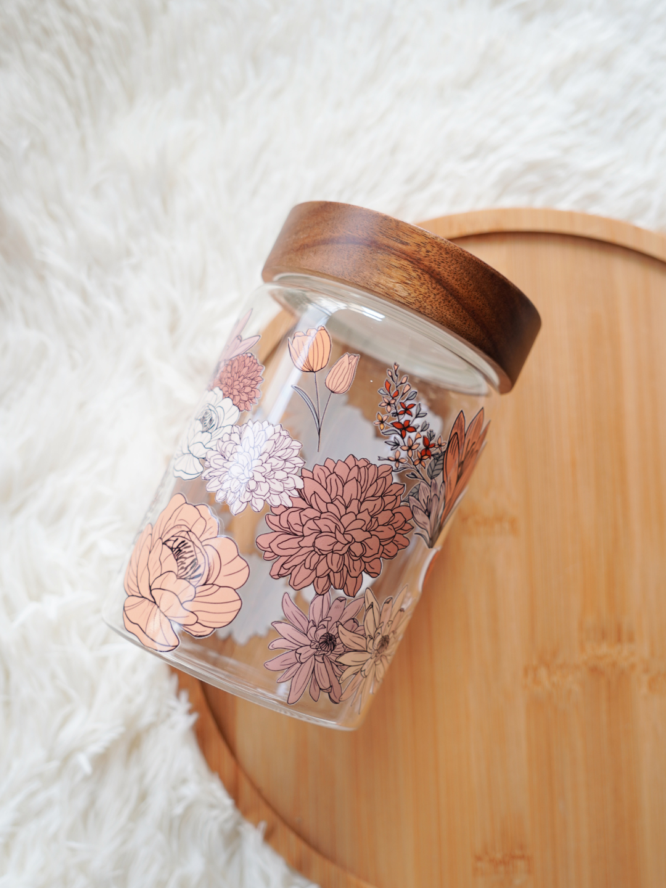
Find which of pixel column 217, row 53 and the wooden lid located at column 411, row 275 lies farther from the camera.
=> pixel column 217, row 53
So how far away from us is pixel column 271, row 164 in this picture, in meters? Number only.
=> 0.314
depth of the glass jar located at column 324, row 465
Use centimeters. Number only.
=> 22.5
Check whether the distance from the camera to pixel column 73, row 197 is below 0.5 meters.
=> yes
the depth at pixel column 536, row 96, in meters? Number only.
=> 0.315
